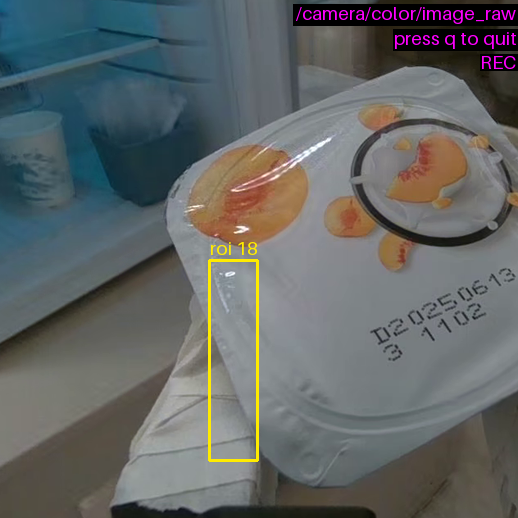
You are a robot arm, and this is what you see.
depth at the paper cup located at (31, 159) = 56.1 cm.
